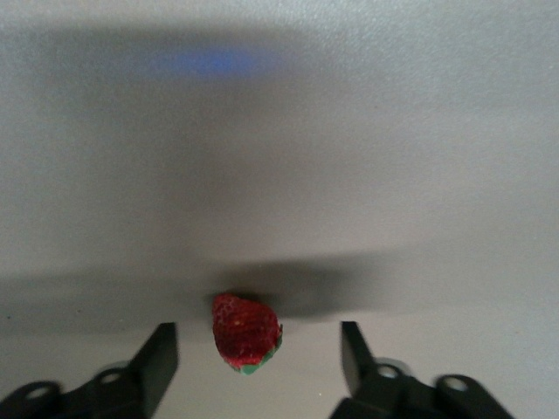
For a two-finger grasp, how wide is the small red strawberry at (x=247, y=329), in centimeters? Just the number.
3.1
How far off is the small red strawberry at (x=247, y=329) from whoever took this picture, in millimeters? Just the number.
150
